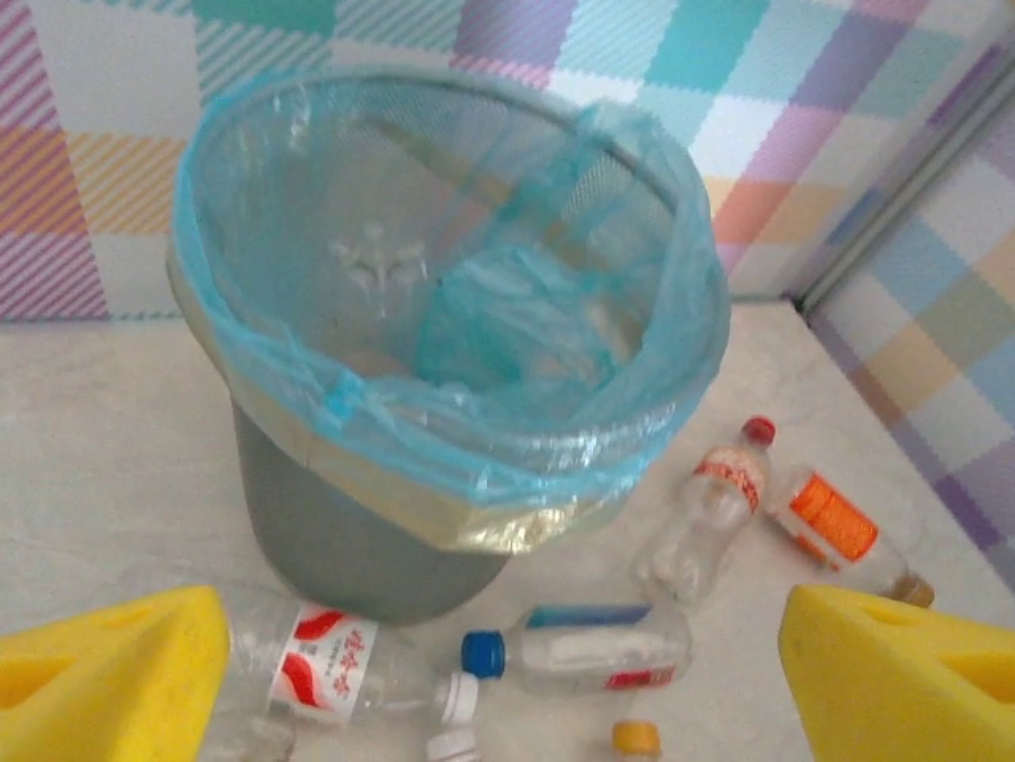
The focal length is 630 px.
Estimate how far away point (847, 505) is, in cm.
55.7
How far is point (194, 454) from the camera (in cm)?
47.9
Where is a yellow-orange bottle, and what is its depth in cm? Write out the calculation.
Position in the image: (827, 524)
Edges: (831, 569), (873, 521)
Apparent size = √((873 - 831)² + (569 - 521)²) = 64 px
Physical size ≈ 5.7 cm
Depth = focal length × physical size / apparent size = 630 × 5.7 / 64 = 56.1 cm
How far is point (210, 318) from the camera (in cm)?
21.6
